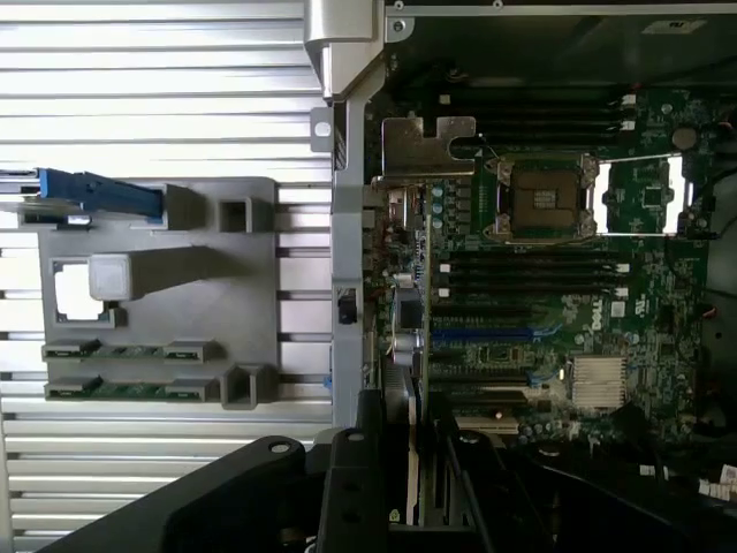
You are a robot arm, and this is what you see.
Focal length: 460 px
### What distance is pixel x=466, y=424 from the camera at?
39.2 centimetres

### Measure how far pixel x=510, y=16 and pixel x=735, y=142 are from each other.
27.2 centimetres

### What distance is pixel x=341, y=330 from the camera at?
24.6 centimetres

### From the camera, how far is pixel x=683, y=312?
38.9 centimetres

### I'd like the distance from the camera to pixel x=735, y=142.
37.2 centimetres

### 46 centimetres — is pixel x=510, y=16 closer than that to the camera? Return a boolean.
true

